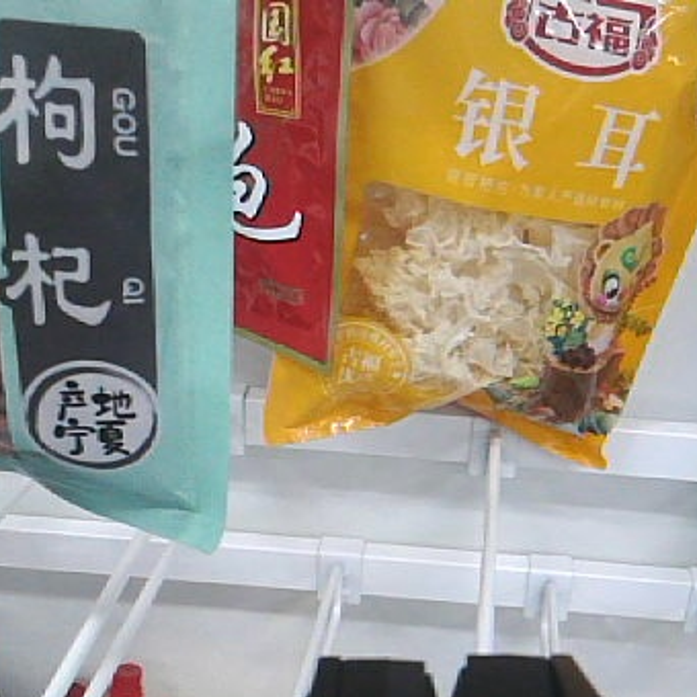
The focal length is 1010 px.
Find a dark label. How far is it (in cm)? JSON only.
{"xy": [64, 121], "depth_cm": 21.4}
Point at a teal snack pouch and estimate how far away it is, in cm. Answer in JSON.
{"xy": [11, 277], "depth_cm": 22.7}
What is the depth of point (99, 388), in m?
0.243
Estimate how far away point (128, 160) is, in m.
0.219
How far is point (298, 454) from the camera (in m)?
0.575
